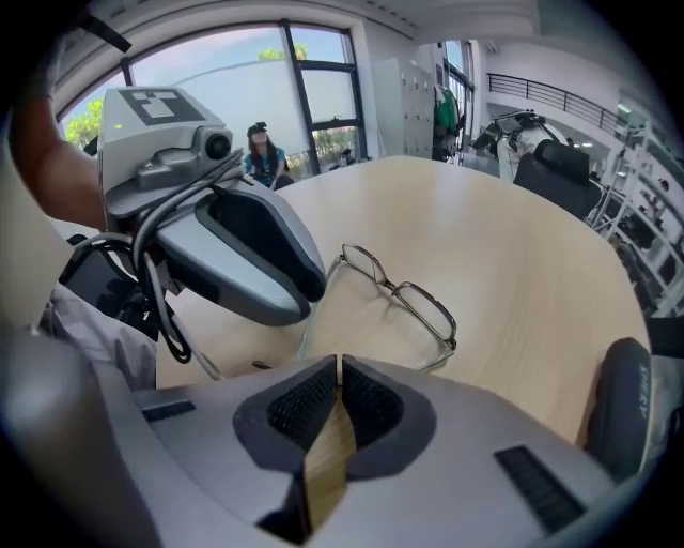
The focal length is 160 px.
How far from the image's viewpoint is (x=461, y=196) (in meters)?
0.294

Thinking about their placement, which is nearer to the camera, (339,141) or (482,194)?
(482,194)

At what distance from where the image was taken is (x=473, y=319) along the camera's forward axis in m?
0.123

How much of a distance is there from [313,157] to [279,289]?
237.9 cm

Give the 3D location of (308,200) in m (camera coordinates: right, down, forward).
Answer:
(-0.074, -0.180, 0.358)

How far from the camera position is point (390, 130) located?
5.425 feet

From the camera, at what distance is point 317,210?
31.3 centimetres

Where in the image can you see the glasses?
[401,297]

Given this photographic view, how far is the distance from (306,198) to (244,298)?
0.360 m

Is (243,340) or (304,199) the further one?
(304,199)

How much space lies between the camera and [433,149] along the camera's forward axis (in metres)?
2.357

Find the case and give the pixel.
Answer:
(620, 401)

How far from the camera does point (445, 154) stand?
2475 millimetres

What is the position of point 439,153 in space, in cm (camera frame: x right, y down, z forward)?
(197.0, -242.8, 243.7)

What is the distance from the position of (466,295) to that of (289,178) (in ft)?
5.245

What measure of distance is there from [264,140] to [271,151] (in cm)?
12.5

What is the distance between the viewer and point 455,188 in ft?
1.065

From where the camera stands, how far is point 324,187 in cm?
41.0

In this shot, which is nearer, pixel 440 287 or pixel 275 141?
pixel 440 287
